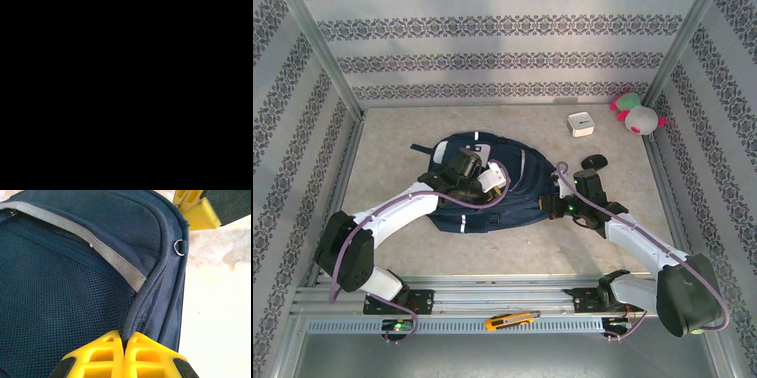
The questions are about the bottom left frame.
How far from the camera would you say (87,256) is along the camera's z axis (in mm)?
138

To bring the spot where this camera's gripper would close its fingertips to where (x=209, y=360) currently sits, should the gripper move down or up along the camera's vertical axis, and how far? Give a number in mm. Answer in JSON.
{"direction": "down", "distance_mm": 71}

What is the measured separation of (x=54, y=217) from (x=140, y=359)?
5.75 inches

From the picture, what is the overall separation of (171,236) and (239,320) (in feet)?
0.683

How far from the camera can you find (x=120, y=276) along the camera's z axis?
11.9 cm

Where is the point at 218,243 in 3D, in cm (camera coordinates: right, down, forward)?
(17.7, -7.6, 28.1)

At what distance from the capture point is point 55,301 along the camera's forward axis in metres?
0.135

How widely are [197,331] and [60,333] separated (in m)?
0.194

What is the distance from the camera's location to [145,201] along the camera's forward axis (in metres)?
0.124

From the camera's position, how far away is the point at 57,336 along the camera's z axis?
0.392 feet

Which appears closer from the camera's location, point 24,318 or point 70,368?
point 70,368

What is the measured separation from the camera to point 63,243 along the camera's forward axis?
0.153 m

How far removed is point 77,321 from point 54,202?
0.421ft

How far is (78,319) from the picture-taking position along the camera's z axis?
0.122 metres

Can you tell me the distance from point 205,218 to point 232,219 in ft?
0.077

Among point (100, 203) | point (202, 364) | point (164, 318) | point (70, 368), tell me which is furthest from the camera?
point (202, 364)

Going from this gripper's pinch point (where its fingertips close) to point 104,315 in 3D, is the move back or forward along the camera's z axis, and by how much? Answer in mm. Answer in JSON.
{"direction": "forward", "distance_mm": 24}

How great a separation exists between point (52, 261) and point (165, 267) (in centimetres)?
11.1

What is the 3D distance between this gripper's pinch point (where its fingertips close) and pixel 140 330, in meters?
0.012

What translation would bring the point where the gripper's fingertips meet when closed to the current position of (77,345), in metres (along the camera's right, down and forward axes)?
(-0.034, 0.010, 0.021)

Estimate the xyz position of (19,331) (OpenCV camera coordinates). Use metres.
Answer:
(-0.087, 0.039, 0.128)

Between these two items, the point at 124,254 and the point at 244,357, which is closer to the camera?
the point at 124,254

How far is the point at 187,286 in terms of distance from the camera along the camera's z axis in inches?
9.89

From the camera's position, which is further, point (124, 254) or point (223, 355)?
point (223, 355)

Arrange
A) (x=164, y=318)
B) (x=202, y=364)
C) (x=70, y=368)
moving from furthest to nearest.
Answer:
(x=202, y=364)
(x=164, y=318)
(x=70, y=368)

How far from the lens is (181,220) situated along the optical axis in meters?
0.123

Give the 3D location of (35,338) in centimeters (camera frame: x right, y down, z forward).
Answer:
(-7.1, 4.3, 12.4)
